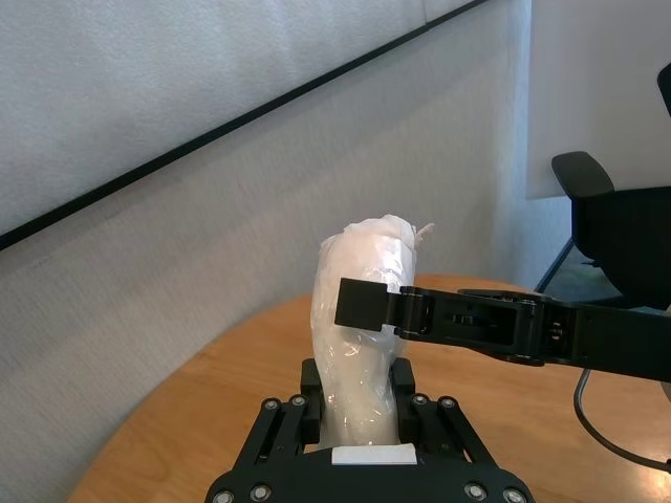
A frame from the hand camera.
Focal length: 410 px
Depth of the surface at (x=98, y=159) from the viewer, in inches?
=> 15.7 in
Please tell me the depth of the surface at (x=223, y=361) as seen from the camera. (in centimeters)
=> 51.6 cm
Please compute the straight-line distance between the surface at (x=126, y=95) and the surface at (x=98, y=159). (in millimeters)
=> 69 mm
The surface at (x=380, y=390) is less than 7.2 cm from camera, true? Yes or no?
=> no
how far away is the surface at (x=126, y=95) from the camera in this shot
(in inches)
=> 15.9 in
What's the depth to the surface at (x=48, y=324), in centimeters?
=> 41.5 cm
